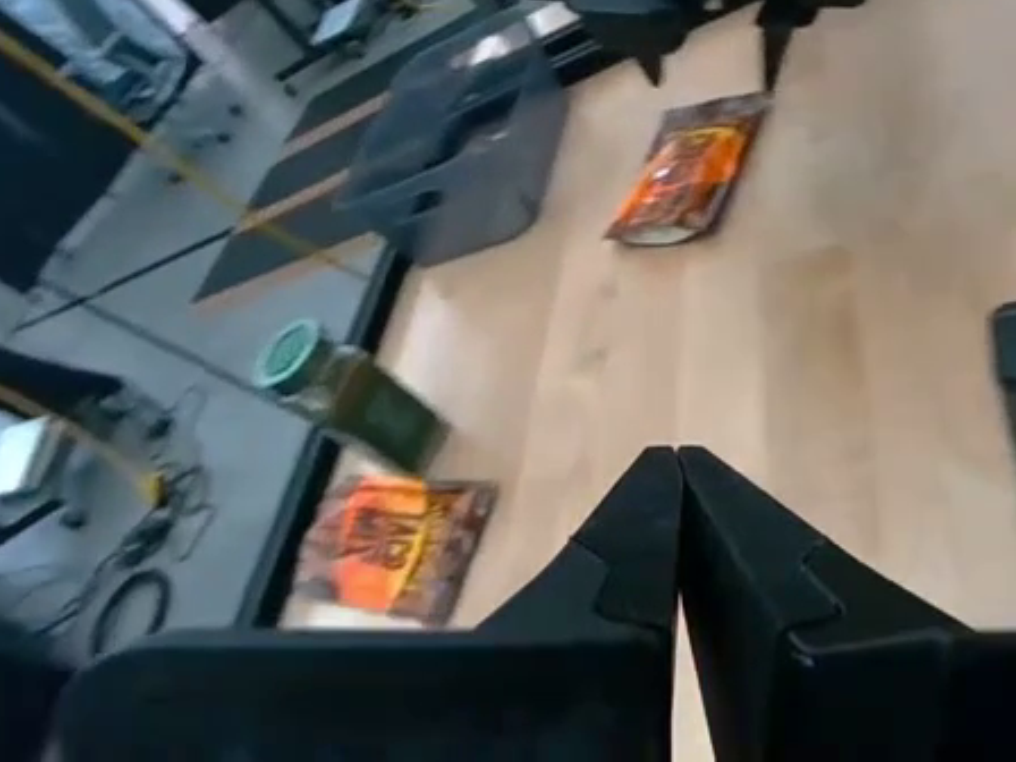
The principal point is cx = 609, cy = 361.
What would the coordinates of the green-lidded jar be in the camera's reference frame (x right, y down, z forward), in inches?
-5.7, 0.8, 15.8
